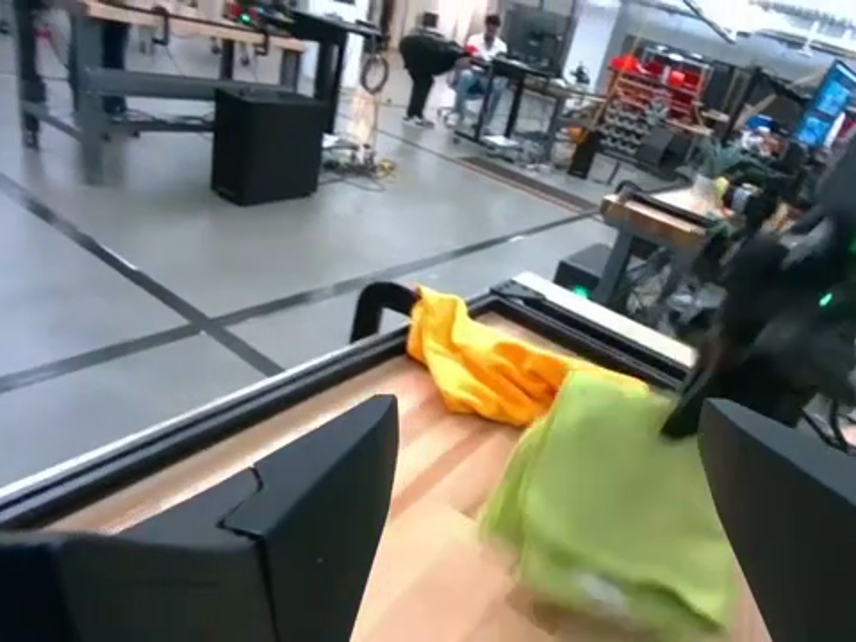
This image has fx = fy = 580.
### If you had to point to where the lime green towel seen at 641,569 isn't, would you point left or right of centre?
Left.

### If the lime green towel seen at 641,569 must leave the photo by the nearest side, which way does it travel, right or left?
Right.

